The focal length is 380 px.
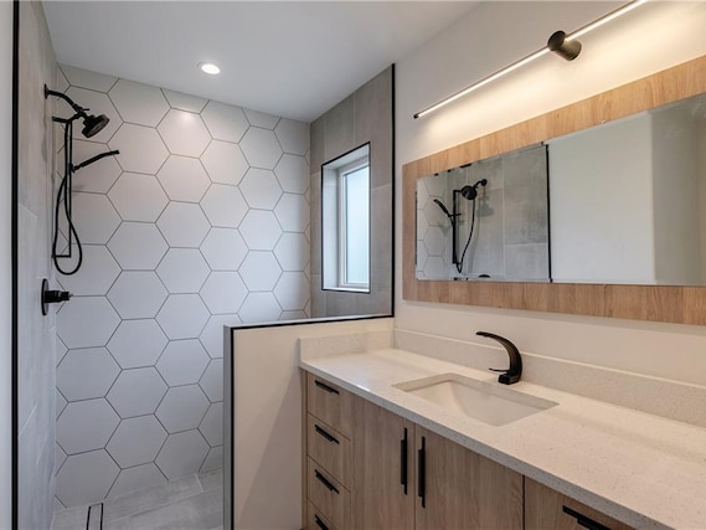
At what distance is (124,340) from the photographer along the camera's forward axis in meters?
2.25

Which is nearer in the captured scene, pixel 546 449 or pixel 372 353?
pixel 546 449

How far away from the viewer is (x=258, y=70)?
7.21 feet

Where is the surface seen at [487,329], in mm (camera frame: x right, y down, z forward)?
(587, 283, 1661)

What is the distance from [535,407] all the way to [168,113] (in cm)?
258

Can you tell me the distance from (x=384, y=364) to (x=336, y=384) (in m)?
0.30

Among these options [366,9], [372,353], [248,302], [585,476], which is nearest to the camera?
[585,476]

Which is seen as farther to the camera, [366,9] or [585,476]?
[366,9]

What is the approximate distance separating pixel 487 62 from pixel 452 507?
1.73 meters

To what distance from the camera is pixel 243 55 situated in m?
2.05

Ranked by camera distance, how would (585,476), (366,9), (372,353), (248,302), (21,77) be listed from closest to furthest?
1. (585,476)
2. (21,77)
3. (366,9)
4. (372,353)
5. (248,302)

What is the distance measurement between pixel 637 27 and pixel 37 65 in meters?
2.26

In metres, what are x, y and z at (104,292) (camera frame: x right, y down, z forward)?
(-1.45, 0.16, 2.19)

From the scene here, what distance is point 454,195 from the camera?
1.83m

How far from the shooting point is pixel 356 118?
2475 millimetres

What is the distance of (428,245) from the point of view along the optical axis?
1.95 m

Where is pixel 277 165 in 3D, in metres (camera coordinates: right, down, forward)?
(-0.57, -0.74, 2.82)

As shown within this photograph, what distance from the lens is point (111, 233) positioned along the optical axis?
7.28ft

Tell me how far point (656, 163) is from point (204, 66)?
86.2 inches

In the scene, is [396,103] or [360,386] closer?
[360,386]

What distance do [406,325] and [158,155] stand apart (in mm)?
1856

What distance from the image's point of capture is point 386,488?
1.35 m

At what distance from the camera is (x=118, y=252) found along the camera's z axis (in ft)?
7.34
